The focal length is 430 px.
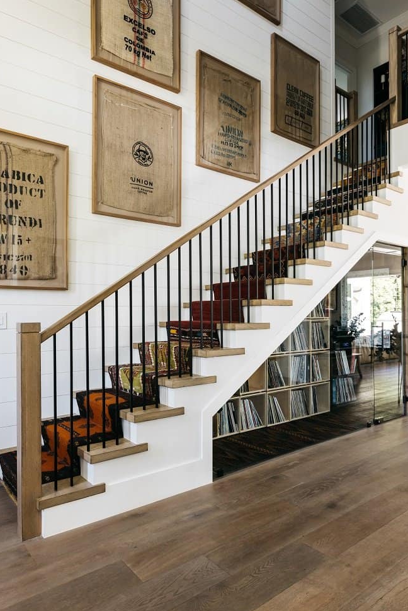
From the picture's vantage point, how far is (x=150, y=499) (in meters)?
2.64

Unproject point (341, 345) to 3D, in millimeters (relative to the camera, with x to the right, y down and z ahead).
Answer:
(1501, 440, 4706)

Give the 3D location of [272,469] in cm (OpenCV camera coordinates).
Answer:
(51, 121, 319)

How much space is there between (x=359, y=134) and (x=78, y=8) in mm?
5108

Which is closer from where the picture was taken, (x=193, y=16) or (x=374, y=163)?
(x=193, y=16)

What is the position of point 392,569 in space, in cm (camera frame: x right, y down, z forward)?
(86, 120, 194)

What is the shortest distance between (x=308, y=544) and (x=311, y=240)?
2.81 m

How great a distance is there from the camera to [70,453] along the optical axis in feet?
8.19

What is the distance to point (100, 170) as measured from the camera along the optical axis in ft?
11.7

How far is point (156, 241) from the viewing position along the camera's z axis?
393 cm

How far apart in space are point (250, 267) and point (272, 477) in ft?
6.42

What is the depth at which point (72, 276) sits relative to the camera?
3432 millimetres

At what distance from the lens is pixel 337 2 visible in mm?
6715

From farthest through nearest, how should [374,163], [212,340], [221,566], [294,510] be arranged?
[374,163] > [212,340] > [294,510] > [221,566]

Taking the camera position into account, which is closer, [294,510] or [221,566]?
[221,566]

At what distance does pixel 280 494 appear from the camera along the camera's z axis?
273 centimetres

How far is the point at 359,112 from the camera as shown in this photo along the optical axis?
7.71 meters

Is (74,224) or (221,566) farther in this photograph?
(74,224)

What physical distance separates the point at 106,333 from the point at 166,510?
1551 mm

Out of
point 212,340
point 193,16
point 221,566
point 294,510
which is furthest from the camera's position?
point 193,16

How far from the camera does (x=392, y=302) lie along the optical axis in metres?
4.73

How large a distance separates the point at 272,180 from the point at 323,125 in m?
2.84

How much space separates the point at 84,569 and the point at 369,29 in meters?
8.70
